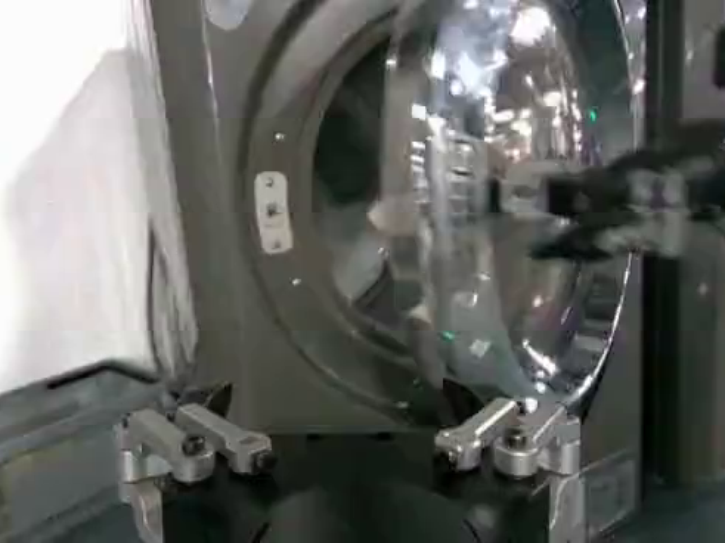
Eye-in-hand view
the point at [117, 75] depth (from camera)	39.5 inches
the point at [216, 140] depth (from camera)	17.8 inches
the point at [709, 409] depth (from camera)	32.3 inches
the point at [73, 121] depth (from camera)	37.4 inches
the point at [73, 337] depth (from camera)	38.3 inches
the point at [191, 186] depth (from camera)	18.2 inches
